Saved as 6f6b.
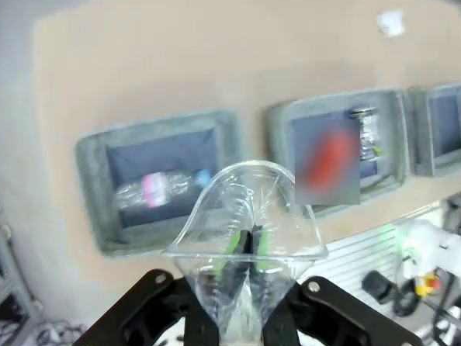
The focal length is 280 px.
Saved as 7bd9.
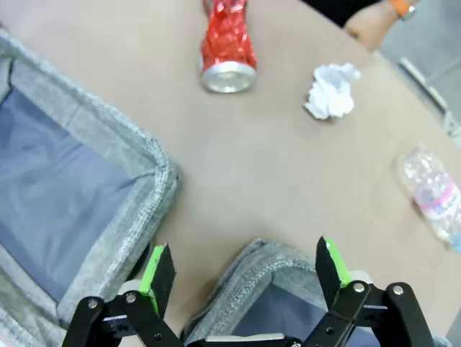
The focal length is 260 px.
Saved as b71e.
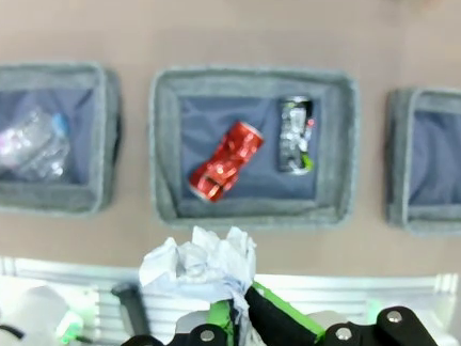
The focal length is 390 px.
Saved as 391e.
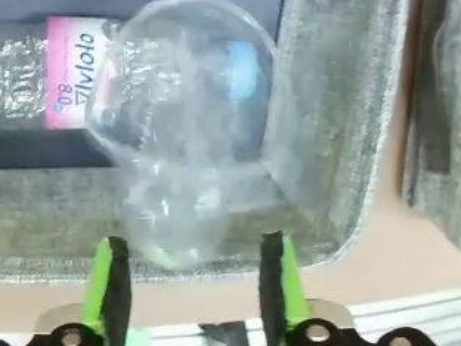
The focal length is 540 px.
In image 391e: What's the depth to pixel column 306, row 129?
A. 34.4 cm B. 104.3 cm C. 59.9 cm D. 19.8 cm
A
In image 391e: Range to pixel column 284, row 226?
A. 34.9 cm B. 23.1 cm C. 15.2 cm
A
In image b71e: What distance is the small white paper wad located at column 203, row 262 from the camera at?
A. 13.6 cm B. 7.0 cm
A
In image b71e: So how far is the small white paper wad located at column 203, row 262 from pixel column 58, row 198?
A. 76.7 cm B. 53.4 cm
B
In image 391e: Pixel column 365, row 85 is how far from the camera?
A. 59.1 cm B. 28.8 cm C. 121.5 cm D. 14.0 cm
B
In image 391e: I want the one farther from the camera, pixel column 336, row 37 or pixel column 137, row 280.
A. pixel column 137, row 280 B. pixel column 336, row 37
B
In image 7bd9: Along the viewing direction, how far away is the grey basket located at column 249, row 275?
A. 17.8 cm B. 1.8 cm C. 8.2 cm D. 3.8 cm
A
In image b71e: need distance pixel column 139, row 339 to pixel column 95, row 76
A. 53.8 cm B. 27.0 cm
A
